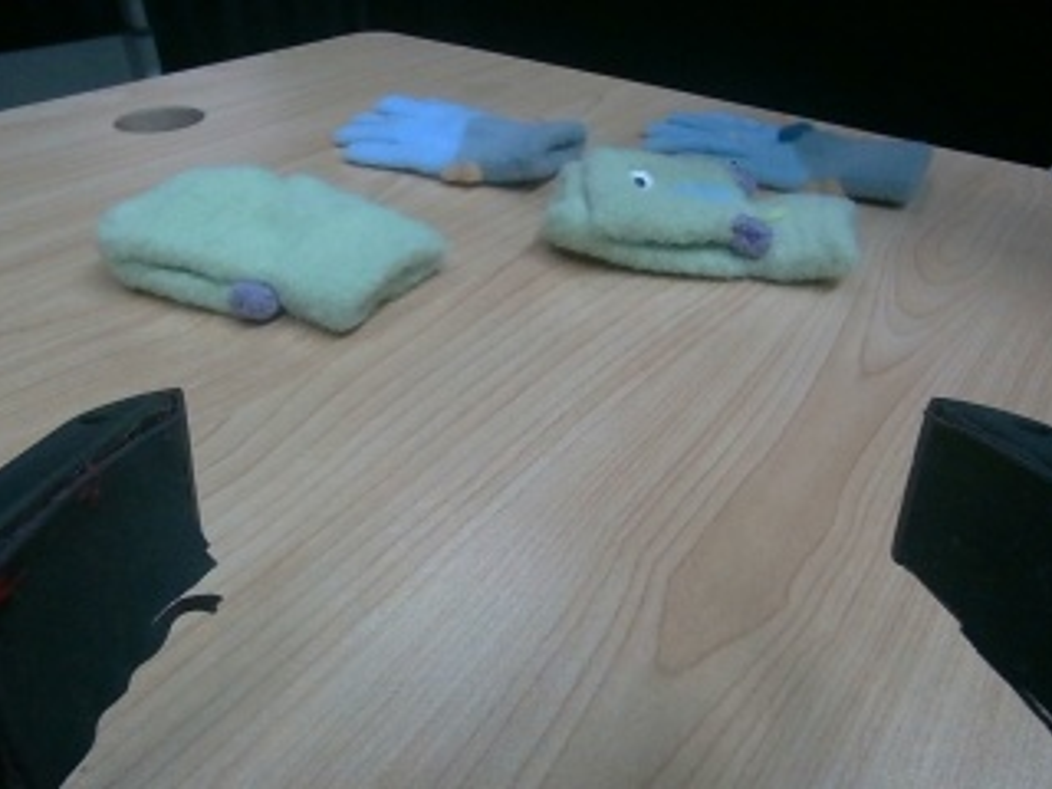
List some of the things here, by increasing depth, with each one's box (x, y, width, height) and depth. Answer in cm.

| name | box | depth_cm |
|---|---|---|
| green fuzzy glove | [99, 168, 345, 164] | 24.4 |
| green fuzzy glove | [542, 148, 319, 135] | 25.8 |
| blue glove | [644, 112, 286, 95] | 33.8 |
| blue glove | [335, 95, 250, 89] | 35.0 |

